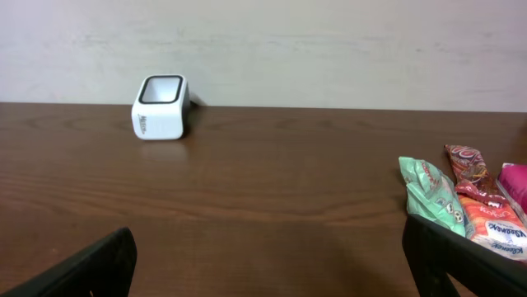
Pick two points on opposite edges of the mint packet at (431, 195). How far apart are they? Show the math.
True size ≈ 5.4 cm
Opposite edges: (408, 200), (454, 192)
Size in the image = √((454 − 408)² + (200 − 192)²) = 47 px
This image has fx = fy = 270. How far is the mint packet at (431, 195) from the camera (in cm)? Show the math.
Distance = focal length × true size / size in the image = 270 × 5.4 / 47 = 31.0 cm
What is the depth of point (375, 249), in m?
0.286
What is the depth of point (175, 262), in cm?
27.3
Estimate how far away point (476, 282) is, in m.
0.064
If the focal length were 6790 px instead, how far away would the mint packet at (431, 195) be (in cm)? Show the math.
Distance = focal length × true size / size in the image = 6790 × 5.4 / 47 = 780.1 cm
